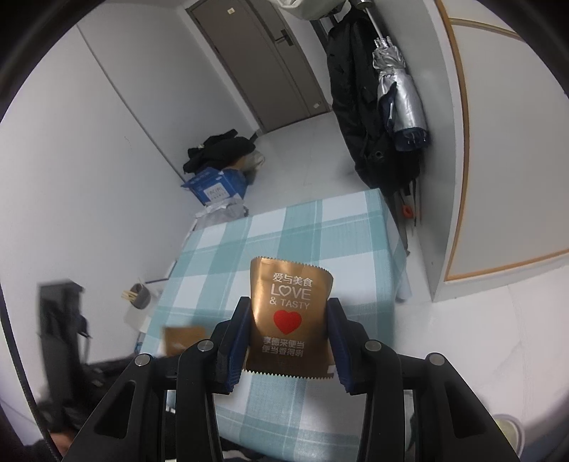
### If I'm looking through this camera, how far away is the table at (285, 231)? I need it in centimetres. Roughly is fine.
37 centimetres.

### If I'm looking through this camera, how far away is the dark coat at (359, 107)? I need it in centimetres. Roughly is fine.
36 centimetres.

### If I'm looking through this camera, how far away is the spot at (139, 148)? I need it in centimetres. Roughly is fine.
101 centimetres.

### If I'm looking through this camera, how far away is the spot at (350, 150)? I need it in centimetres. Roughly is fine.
47 centimetres.

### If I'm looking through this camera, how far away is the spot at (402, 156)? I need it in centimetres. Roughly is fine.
39 centimetres.

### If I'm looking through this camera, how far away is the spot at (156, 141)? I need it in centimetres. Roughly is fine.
113 centimetres.

